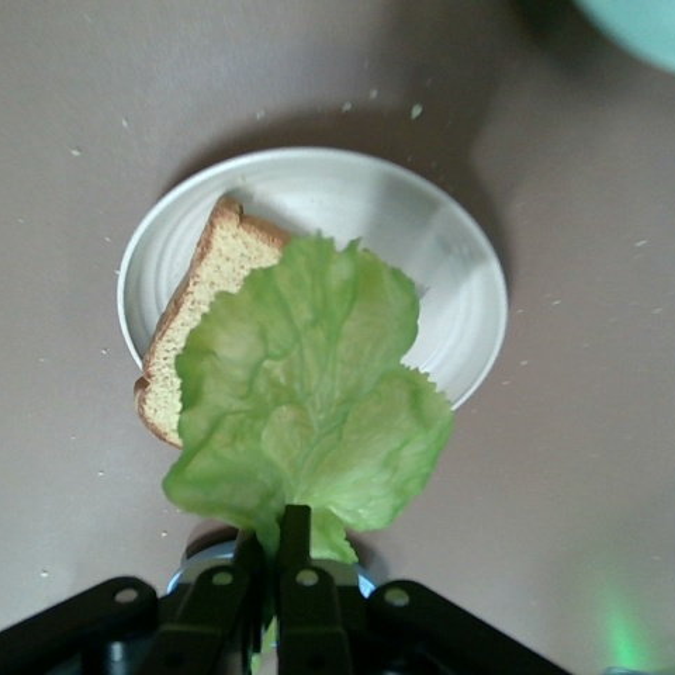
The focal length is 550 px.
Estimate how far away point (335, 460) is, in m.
0.167
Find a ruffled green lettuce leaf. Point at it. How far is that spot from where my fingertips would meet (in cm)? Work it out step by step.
Where the fingertips would meet: at (281, 537), depth ≈ 16.4 cm
Ruffled green lettuce leaf: at (307, 408), depth ≈ 16.3 cm
Ahead = object depth - fingertip depth = 16.3 - 16.4 = -0.1 cm
Right of the fingertips ≈ 0.8 cm
Down from the fingertips ≈ -3.9 cm
Total distance = √(ahead² + right² + down²) = √((-0.1)² + 0.8² + (-3.9)²) = 4.0 cm
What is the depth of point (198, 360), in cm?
16.0
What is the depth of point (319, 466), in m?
0.167
